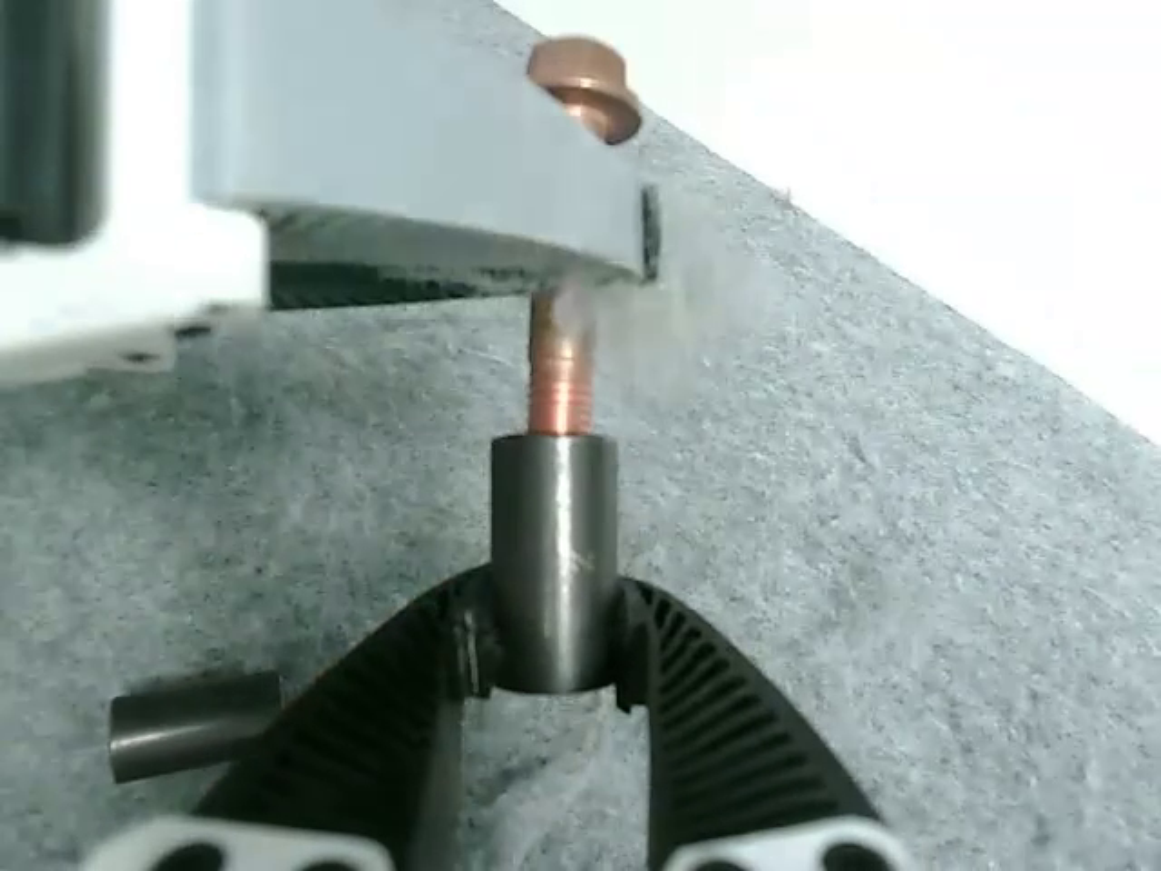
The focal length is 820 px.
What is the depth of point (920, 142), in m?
0.42
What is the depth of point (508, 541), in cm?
11.3
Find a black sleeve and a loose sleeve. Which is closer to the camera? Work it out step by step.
Black sleeve: pixel (554, 518), depth ≈ 11.2 cm
Loose sleeve: pixel (191, 724), depth ≈ 17.1 cm
Comparison: 11.2 < 17.1
Answer: black sleeve
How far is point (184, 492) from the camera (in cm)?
22.3
